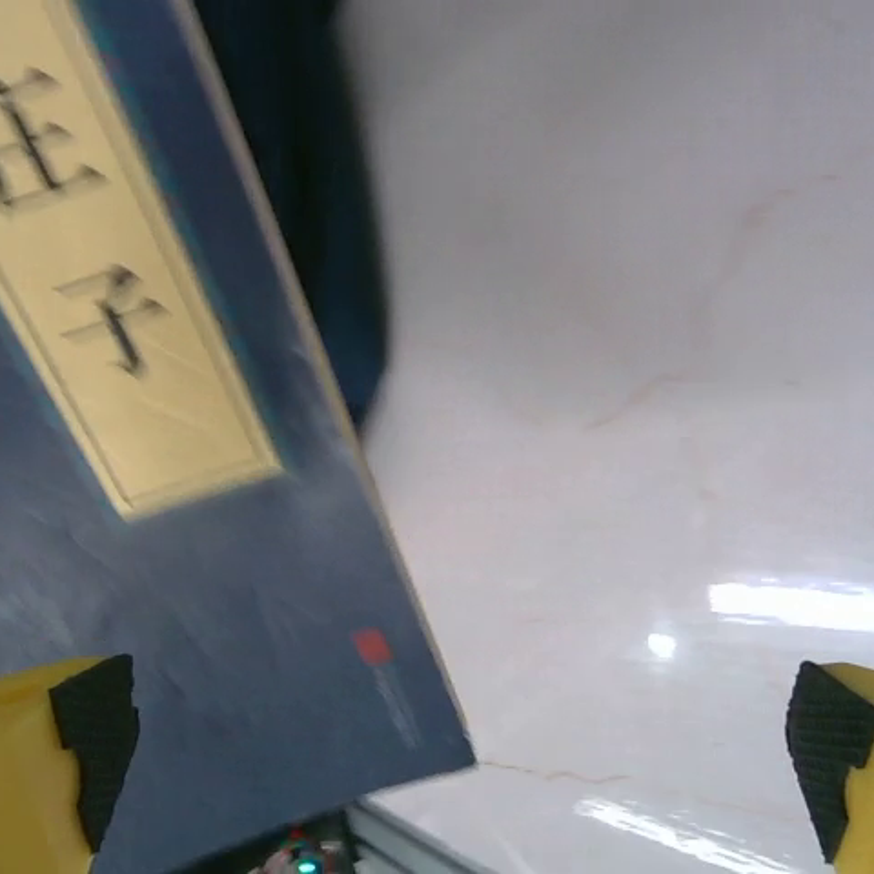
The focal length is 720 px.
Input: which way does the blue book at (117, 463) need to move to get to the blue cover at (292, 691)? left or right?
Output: right
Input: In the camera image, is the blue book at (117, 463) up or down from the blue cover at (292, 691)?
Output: up
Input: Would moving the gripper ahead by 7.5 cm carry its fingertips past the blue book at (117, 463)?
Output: yes
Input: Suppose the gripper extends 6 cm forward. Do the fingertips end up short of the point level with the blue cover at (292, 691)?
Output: no
